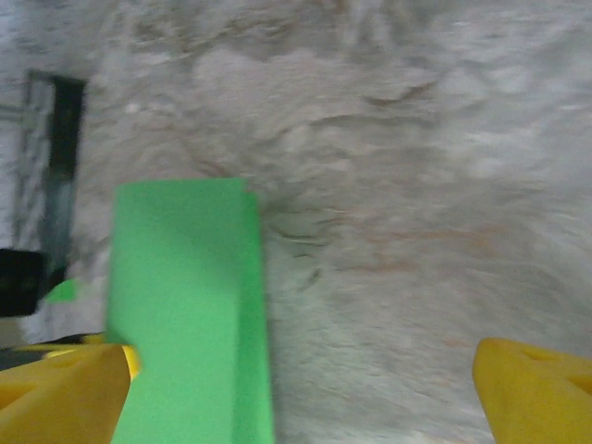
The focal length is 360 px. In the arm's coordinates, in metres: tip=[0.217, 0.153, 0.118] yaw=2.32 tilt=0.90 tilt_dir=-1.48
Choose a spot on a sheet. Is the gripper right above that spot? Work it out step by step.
Sheet: at (180, 305)
Spot straight below the gripper: (459, 305)
Offset right in the image ≈ -0.114 m
Offset up in the image ≈ -0.001 m
Image right, in the arm's axes = (cos(yaw), sin(yaw)) = (cos(2.32), sin(2.32)) = (-0.681, 0.732)
Image up, in the arm's axes = (-sin(yaw), cos(yaw)) = (-0.732, -0.681)
Move = offset right · image right + offset up · image up = -0.114 · (-0.681, 0.732) + (-0.001) · (-0.732, -0.681) = (0.078, -0.083) m
Target = tip + move = (0.217, 0.153) + (0.078, -0.083) = (0.295, 0.070) m
Distance to move = √(0.078² + (-0.083)²) = 0.114 m
Lined up (within 0.02 m)? 0.114 ≥ 0.02, so no
